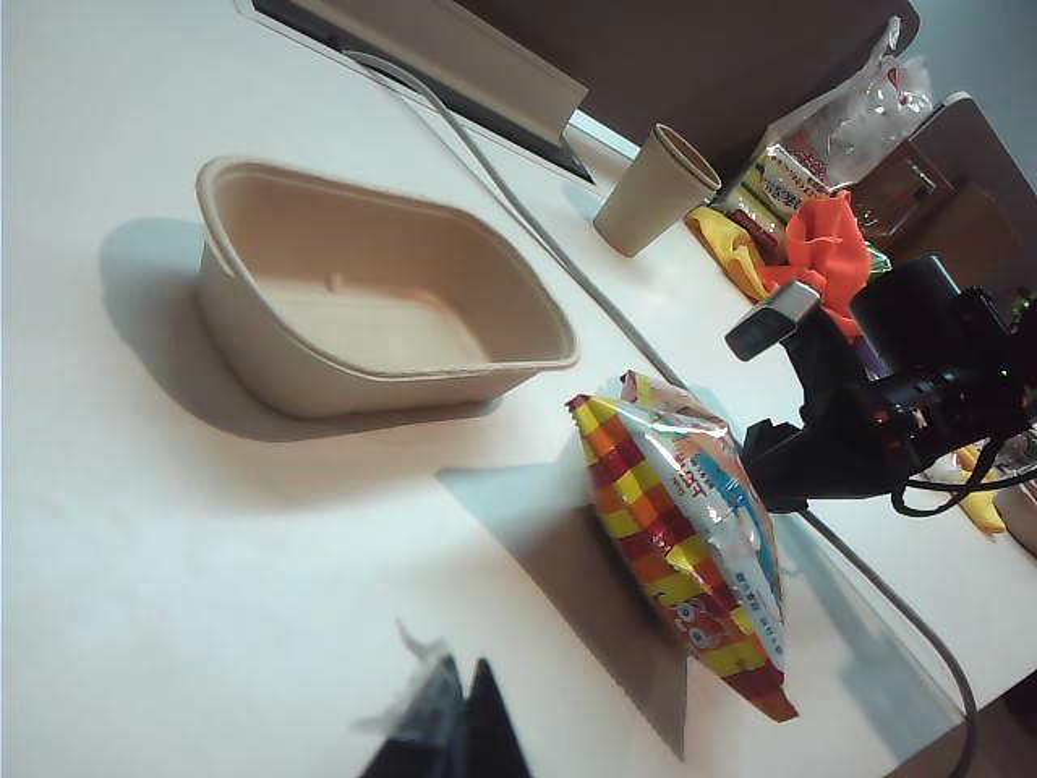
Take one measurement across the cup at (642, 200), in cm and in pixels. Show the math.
Actual span ≈ 11.5 cm
Endpoints: (605, 238), (694, 149)
Span in pixels = √((694 - 605)² + (238 - 149)²) = 126 px
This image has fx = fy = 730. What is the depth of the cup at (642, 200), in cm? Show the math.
Depth = focal length · actual span / span in pixels = 730 · 11.5 / 126 = 66.6 cm
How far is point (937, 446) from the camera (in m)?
0.395
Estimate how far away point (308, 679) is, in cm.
22.2
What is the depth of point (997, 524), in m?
0.874
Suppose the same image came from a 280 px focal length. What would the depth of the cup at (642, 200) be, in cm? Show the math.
Depth = focal length · actual span / span in pixels = 280 · 11.5 / 126 = 25.6 cm
